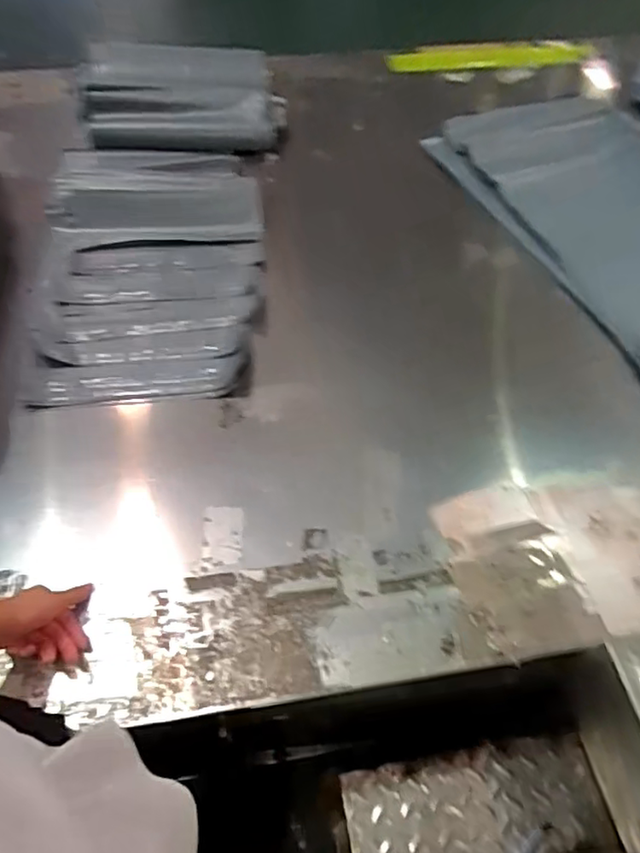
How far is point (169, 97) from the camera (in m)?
1.170
